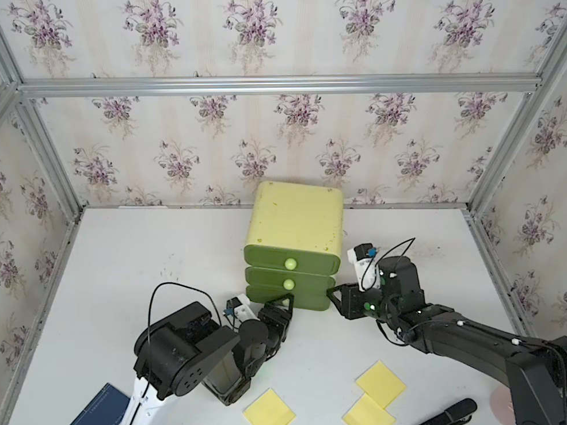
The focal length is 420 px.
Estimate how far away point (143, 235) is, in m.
1.218
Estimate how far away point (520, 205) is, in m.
1.093
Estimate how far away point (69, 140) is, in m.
1.081
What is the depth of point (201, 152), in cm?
114.0
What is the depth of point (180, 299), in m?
0.650
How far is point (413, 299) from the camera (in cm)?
72.8
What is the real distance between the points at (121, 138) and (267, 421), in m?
0.779
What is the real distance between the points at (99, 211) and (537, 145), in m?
1.182
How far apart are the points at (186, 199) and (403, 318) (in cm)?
75.3
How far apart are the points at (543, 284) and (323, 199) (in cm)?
59.1
